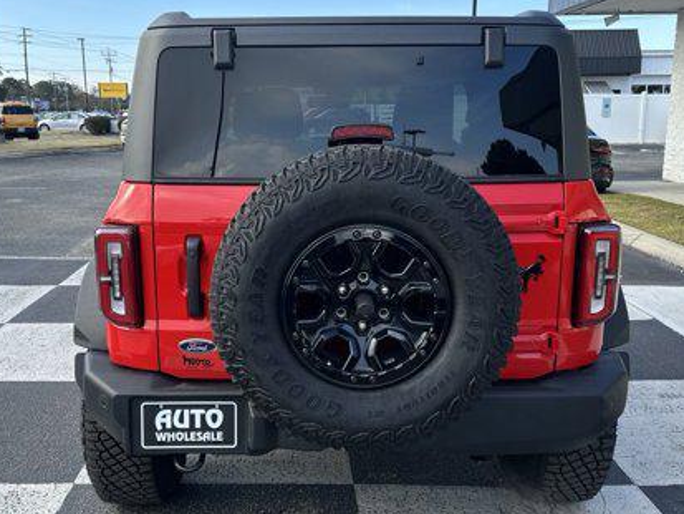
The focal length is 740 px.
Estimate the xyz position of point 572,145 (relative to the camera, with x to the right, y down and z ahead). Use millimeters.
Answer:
(796, -387, 2604)

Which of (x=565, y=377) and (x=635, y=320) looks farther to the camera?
(x=635, y=320)

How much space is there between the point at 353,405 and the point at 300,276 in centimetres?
42

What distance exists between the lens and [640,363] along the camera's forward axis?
495 centimetres

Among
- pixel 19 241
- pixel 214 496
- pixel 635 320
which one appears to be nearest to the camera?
pixel 214 496

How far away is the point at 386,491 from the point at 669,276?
538 centimetres

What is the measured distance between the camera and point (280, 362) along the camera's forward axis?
7.16 ft

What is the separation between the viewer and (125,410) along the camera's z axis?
2.40m

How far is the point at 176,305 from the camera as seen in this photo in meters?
2.48

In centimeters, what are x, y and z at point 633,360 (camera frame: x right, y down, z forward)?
(195, 70, 501)

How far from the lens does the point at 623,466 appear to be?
11.6ft

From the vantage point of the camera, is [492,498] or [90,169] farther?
[90,169]

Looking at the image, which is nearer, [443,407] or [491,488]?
[443,407]

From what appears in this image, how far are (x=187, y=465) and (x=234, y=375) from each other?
1148mm

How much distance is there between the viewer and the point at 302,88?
2.60 metres

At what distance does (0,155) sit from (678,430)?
938 inches

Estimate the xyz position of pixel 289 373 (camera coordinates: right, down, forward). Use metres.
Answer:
(-0.16, 0.35, 2.19)

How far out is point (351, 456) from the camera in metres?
3.49

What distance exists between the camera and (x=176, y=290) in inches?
97.0

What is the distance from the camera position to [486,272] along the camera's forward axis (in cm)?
217

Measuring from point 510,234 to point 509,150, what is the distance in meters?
0.32

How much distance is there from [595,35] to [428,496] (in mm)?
52894

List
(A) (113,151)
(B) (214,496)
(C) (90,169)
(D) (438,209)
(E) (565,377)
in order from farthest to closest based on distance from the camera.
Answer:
(A) (113,151)
(C) (90,169)
(B) (214,496)
(E) (565,377)
(D) (438,209)
